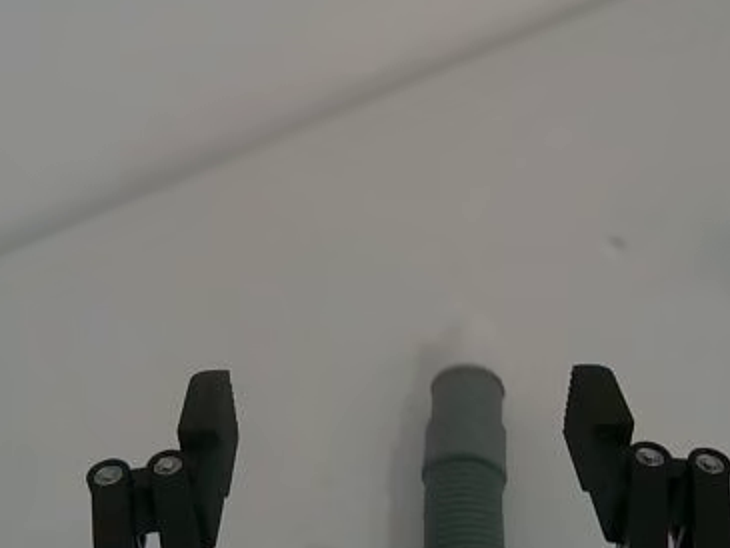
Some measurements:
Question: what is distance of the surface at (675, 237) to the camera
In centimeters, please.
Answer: 33.6 centimetres

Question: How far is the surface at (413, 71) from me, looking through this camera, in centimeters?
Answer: 42.9 centimetres

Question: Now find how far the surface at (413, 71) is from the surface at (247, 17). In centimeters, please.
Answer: 11.5 centimetres

